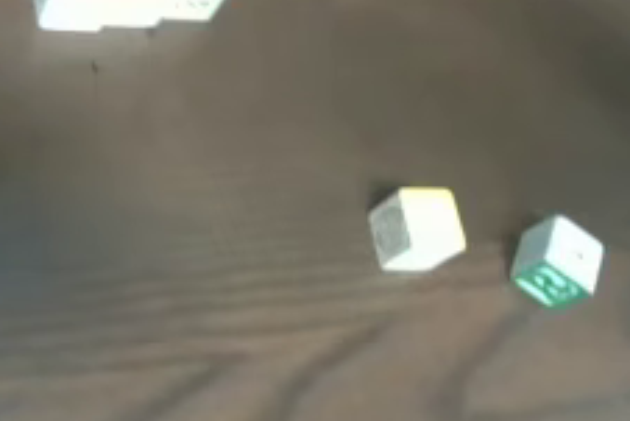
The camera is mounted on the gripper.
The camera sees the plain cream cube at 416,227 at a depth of 0.411 m.
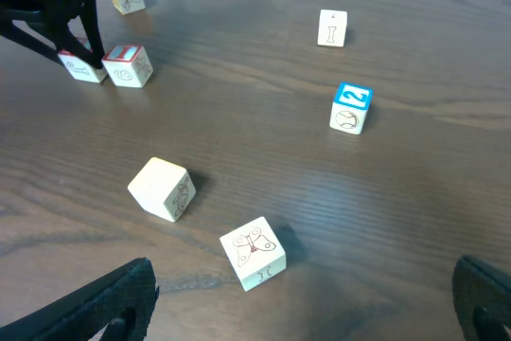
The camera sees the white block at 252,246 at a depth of 0.184 m.
